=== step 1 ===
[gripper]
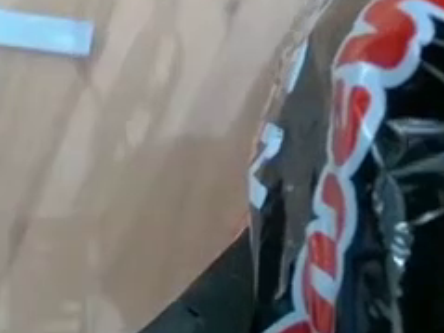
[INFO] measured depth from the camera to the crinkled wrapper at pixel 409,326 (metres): 0.057
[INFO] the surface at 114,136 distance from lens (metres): 0.158
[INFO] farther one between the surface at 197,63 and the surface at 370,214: surface at 197,63
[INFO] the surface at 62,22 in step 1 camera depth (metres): 0.159
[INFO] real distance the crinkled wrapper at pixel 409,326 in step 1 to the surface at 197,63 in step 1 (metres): 0.115
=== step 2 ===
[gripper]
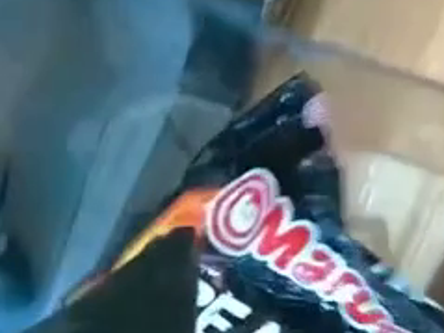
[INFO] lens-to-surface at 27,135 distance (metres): 0.227
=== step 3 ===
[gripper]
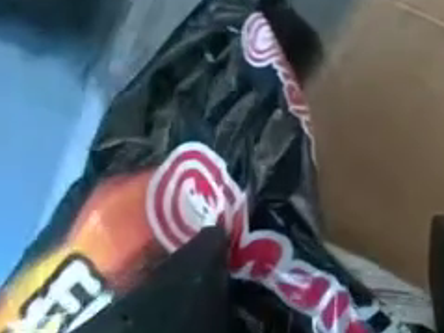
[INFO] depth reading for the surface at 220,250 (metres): 0.094
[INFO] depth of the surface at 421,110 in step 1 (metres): 0.062
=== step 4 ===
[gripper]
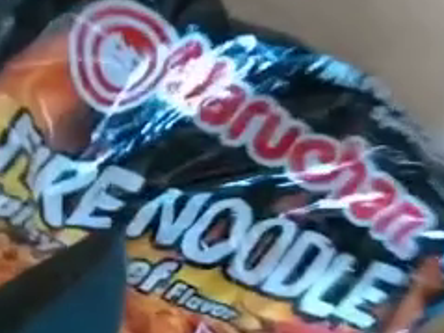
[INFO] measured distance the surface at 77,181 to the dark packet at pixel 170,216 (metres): 0.023
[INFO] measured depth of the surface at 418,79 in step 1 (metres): 0.063
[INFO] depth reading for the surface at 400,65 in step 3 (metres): 0.125
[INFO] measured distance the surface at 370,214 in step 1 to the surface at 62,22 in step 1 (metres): 0.121
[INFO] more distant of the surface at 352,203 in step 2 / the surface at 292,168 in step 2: surface at 352,203 in step 2
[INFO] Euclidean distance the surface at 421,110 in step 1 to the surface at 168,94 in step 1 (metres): 0.104
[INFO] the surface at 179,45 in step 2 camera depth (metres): 0.224
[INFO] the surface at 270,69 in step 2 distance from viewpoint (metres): 0.218
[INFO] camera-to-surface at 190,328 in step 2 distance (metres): 0.097
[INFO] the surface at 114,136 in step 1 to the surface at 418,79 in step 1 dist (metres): 0.106
